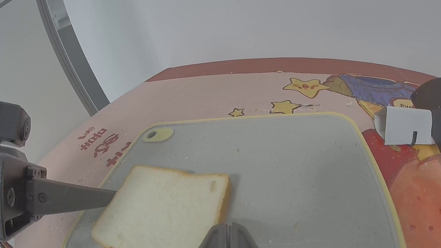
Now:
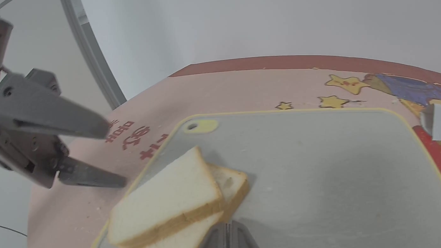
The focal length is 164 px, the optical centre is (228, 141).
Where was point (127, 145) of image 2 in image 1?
[97, 153]
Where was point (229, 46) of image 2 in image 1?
[202, 50]
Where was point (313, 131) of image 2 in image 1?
[254, 139]
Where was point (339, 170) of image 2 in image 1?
[267, 179]
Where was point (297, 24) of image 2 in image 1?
[265, 27]
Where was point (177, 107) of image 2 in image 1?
[144, 114]
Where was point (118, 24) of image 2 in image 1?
[98, 28]
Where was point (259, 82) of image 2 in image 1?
[222, 88]
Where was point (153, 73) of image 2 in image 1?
[133, 77]
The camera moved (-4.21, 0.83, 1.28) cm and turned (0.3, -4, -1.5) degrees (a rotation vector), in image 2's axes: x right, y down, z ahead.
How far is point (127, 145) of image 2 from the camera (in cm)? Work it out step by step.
In image 1: (97, 153)
Lens distortion: too large to triangulate
Depth ≈ 21.4 cm
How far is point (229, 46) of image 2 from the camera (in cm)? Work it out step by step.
In image 1: (202, 50)
Lens distortion: too large to triangulate
Depth ≈ 44.4 cm
